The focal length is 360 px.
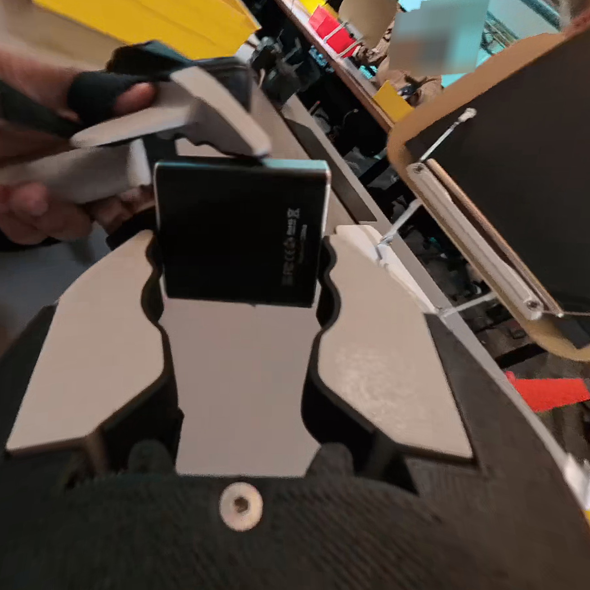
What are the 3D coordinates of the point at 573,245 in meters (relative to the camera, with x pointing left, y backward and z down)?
(-0.285, -0.424, -0.057)

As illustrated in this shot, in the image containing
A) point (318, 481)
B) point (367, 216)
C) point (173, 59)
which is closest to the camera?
point (318, 481)

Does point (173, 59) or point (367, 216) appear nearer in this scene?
point (173, 59)

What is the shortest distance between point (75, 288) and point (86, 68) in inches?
14.23

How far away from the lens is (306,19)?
6.732 feet

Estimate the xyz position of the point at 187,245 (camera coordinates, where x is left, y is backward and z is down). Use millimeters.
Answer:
(39, -123, -18)

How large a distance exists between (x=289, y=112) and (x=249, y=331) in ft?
1.937

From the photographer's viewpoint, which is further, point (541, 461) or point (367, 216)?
point (367, 216)

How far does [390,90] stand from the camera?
1.912 meters

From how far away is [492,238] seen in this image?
17.06 inches

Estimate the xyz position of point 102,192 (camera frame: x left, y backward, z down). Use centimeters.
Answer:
(9.8, -16.5, -5.2)

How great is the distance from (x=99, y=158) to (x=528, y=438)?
182 millimetres

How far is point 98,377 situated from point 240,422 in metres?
0.193

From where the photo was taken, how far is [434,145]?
442mm

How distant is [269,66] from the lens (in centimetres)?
70.3

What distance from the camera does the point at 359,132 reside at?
1.889 m

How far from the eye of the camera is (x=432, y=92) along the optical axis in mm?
2385

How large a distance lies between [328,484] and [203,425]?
19.0 centimetres

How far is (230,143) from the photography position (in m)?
0.122

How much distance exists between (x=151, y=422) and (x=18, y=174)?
0.495ft

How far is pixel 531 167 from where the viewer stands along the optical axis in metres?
0.435

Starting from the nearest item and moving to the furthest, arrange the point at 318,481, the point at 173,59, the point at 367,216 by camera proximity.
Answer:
1. the point at 318,481
2. the point at 173,59
3. the point at 367,216
